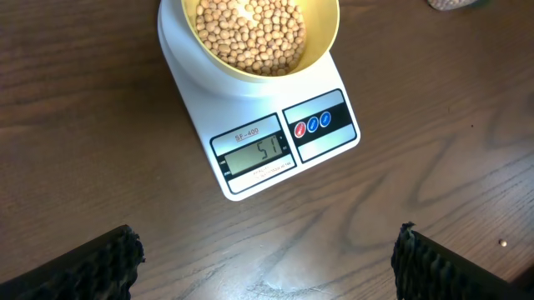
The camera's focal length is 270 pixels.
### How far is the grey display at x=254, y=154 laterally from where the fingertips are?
Compared with the fingertips, the grey display at x=254, y=154 sits off to the side by 1.4 centimetres left.

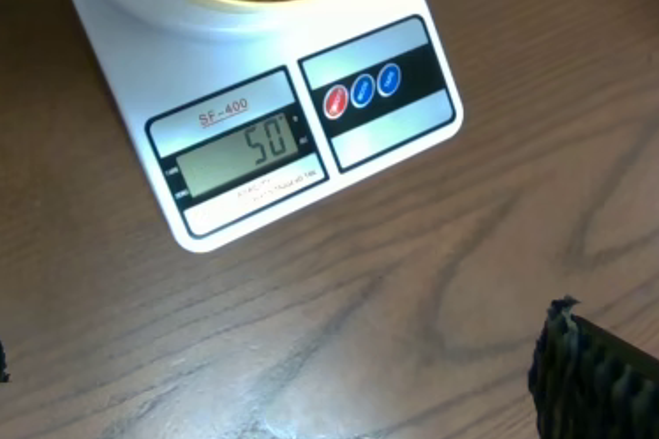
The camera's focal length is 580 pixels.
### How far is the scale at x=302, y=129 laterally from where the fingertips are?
Compared with the fingertips, the scale at x=302, y=129 sits off to the side by 1.4 centimetres right.

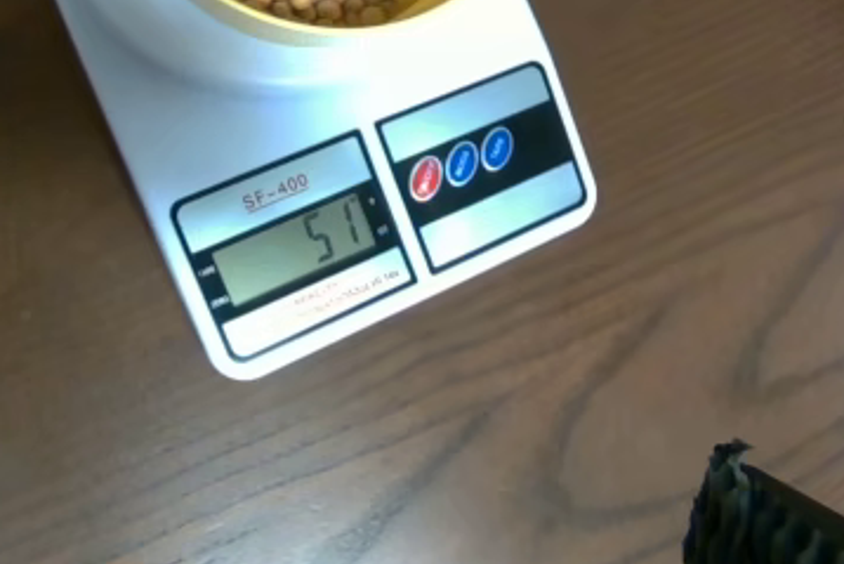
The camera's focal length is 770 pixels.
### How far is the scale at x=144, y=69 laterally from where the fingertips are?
Compared with the fingertips, the scale at x=144, y=69 sits off to the side by 6.0 centimetres left.

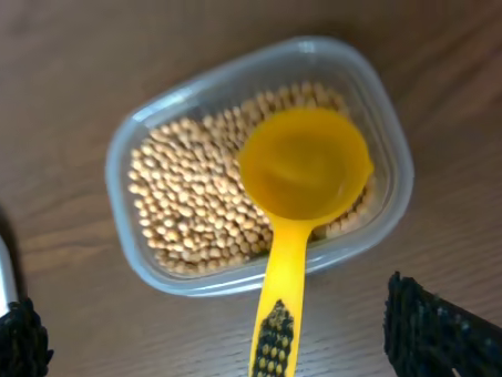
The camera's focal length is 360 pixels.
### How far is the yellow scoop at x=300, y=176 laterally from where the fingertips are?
Compared with the fingertips, the yellow scoop at x=300, y=176 sits off to the side by 5.3 centimetres right.

